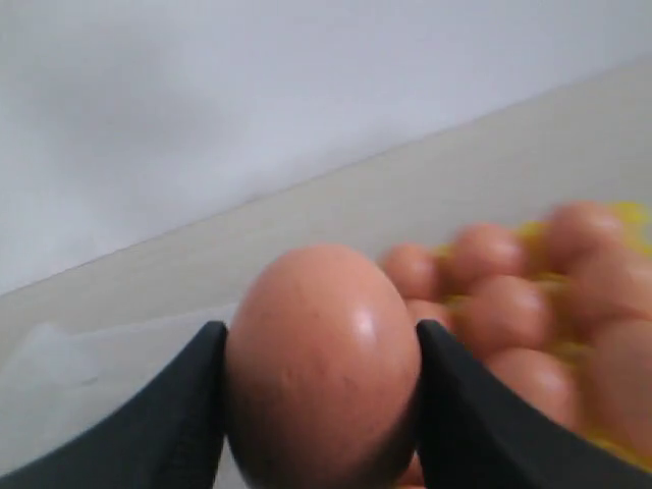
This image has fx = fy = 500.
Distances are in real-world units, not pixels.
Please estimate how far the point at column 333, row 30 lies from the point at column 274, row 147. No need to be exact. Just about 14 cm.
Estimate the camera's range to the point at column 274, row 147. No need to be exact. About 53 cm from the camera.
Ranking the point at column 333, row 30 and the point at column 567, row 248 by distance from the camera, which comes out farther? The more distant is the point at column 333, row 30.
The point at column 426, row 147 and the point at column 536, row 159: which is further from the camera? The point at column 426, row 147 is further away.
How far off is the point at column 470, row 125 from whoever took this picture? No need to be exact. 52 cm or so.
